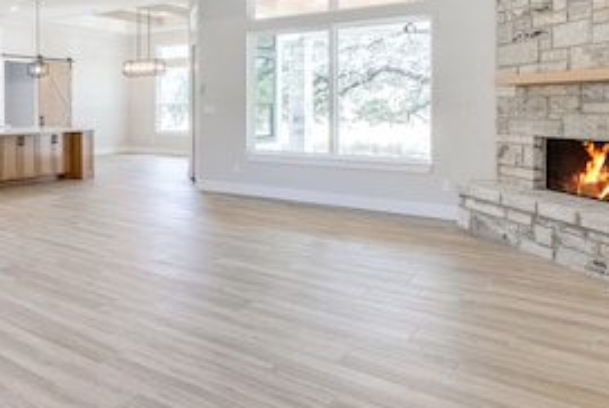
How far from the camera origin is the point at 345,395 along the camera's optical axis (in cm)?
258

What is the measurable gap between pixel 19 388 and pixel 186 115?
1092cm

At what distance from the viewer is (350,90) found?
270 inches

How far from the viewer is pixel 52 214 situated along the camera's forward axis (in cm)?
585

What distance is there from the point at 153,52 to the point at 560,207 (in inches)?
419

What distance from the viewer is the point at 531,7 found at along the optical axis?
534 centimetres

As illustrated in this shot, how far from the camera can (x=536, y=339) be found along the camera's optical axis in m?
3.34

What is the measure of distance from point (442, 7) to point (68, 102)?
29.4 feet

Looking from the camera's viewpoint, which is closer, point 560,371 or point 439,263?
point 560,371

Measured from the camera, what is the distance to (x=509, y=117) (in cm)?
575

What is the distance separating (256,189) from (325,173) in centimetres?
105

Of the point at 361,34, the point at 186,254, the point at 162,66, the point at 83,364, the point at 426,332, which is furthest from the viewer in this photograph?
the point at 162,66

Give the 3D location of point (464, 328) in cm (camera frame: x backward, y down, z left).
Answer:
(-340, 62, -80)

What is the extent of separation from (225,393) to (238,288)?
1.36 m

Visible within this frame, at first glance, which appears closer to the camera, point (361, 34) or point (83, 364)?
point (83, 364)

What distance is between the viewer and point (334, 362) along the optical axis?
2.88 m

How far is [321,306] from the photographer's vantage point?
11.8 ft

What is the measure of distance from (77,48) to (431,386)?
38.5 ft

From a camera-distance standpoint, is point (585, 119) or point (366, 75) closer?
point (585, 119)

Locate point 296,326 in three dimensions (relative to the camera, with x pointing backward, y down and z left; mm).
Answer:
(-3268, 640, 89)

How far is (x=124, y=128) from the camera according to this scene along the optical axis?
13.6 m

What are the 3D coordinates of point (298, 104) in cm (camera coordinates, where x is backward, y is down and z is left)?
(-725, -132, 13)

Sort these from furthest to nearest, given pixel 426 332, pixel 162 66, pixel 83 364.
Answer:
pixel 162 66, pixel 426 332, pixel 83 364
